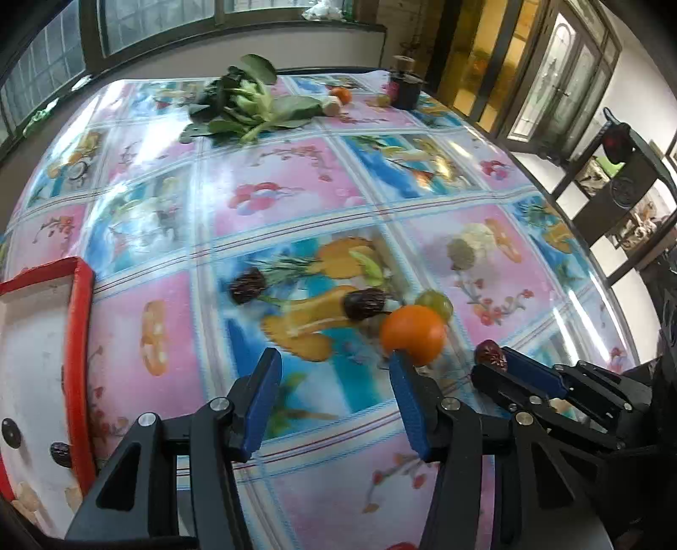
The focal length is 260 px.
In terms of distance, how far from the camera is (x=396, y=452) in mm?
125

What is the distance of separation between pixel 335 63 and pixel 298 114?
1067mm

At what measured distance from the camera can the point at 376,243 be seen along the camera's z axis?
0.195m

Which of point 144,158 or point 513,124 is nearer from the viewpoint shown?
point 144,158

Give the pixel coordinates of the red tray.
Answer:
(78, 339)

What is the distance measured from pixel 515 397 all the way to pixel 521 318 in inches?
3.69

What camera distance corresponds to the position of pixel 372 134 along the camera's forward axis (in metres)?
0.283

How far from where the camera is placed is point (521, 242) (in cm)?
21.6

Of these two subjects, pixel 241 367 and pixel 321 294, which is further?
pixel 321 294

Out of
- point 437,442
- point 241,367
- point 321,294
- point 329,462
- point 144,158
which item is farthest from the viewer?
point 144,158

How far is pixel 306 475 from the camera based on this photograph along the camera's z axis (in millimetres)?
114

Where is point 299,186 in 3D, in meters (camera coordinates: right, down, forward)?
(-0.032, -0.089, 0.219)

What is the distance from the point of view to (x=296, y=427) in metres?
0.128

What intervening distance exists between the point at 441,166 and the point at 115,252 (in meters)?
0.350

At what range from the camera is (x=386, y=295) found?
0.572 ft

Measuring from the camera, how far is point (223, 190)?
21.1cm

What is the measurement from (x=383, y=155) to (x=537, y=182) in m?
0.249

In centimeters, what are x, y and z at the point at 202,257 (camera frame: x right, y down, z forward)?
(-9.9, -2.1, 17.5)
